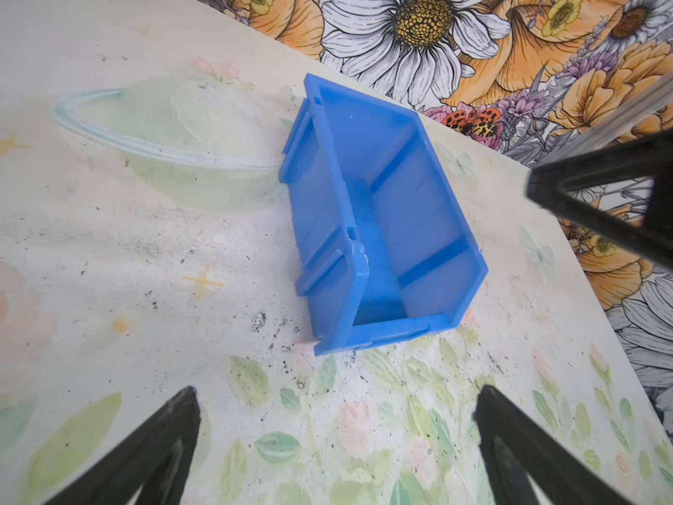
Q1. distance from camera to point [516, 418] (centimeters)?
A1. That's 7.9 cm.

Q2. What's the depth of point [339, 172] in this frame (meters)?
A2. Roughly 0.234 m from the viewpoint.

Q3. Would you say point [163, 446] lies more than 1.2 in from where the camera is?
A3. yes

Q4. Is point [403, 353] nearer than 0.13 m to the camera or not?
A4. no

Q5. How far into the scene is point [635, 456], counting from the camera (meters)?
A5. 0.434 m.

